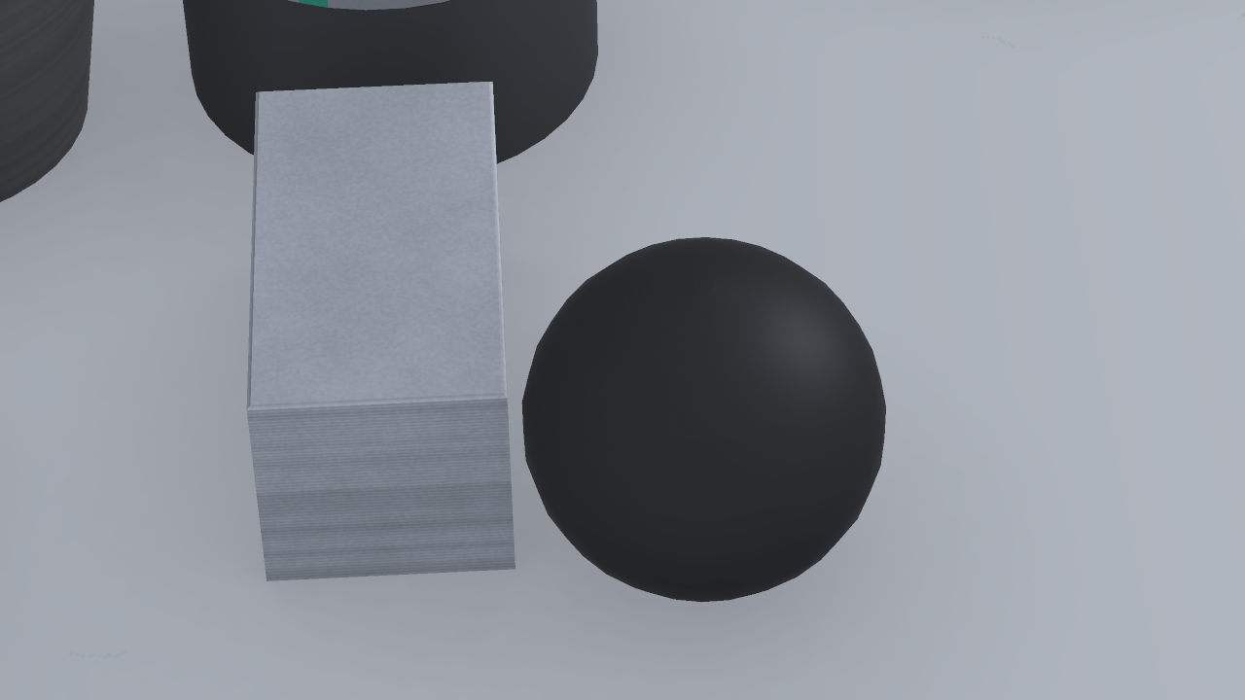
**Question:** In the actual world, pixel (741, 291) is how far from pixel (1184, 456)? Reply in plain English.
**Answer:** 95 millimeters or so.

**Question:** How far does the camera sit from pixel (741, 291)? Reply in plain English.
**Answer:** Maybe 551 millimeters.

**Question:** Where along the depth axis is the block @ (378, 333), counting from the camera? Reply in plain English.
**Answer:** The camera is 570 millimeters from the block @ (378, 333).

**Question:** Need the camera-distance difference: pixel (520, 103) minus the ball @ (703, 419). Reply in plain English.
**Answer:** by 112 millimeters

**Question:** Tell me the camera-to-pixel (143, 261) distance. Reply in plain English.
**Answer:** Looks like 642 millimeters.

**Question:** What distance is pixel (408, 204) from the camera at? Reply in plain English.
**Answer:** Pixel (408, 204) sits about 592 millimeters away.

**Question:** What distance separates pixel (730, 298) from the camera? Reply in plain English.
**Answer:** 550 millimeters, roughly.

